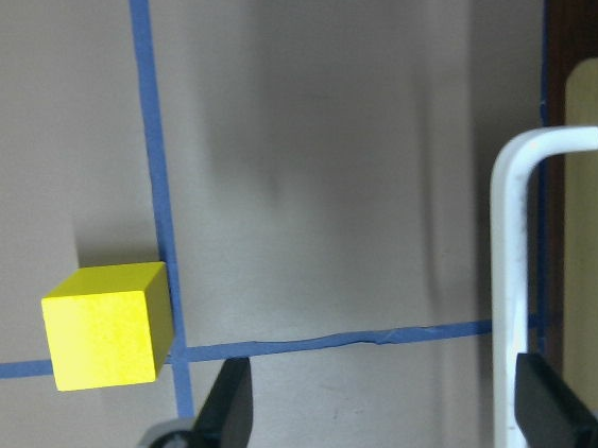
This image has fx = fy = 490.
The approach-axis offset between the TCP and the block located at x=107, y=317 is 8.6 centimeters.
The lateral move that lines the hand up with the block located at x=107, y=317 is 13.2 centimeters left.
